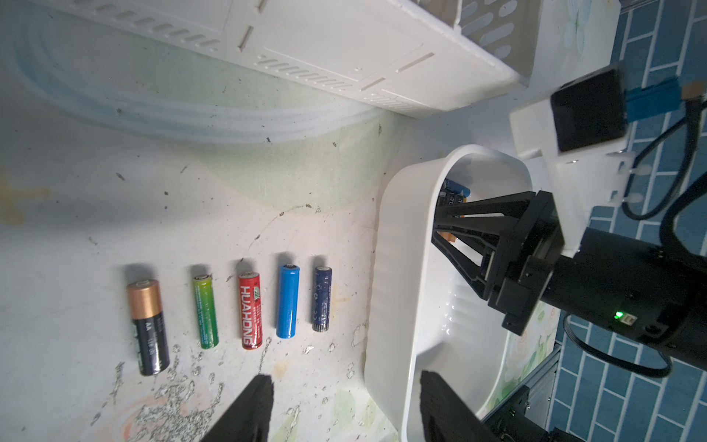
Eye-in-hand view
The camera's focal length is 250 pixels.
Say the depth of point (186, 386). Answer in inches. Approx. 6in.
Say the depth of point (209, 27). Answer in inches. Approx. 4in.
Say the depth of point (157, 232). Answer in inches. Approx. 5in.
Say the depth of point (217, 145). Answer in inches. Approx. 6in.
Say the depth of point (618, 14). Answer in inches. Approx. 20in.
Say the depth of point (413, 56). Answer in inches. Approx. 5in.
